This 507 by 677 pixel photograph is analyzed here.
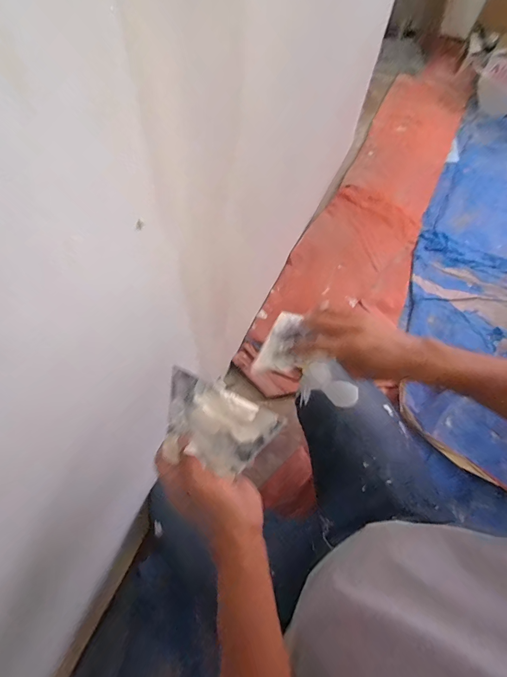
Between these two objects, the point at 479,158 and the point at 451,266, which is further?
the point at 479,158

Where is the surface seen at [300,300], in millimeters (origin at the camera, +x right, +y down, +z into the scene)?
(149, -122, 1099)

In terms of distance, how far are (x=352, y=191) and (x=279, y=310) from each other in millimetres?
666

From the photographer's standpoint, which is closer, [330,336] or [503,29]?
[330,336]

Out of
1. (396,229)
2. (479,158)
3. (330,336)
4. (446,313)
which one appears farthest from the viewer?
(479,158)

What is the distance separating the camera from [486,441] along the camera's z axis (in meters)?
0.90

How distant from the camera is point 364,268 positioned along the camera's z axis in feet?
3.81

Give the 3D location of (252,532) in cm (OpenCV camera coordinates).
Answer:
(-0.1, 19.6, 34.7)

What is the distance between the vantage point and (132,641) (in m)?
0.42

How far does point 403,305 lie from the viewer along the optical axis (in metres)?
1.12

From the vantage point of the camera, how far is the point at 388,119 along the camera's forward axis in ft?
5.17

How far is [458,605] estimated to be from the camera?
0.29 meters

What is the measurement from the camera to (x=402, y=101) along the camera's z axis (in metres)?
1.56

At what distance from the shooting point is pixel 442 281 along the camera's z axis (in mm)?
1176

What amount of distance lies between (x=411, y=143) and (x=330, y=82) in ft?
1.50

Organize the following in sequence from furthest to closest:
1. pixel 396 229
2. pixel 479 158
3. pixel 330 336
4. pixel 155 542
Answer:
1. pixel 479 158
2. pixel 396 229
3. pixel 155 542
4. pixel 330 336

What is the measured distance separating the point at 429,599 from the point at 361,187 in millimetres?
1375

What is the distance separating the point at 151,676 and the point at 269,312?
82.7 cm

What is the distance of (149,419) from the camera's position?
18.87 inches

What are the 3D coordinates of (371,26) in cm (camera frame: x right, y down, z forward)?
(44.0, -116.5, 128.7)

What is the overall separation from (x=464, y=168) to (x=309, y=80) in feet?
2.53

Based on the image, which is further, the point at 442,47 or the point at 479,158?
the point at 442,47

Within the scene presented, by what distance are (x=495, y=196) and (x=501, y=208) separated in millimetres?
65
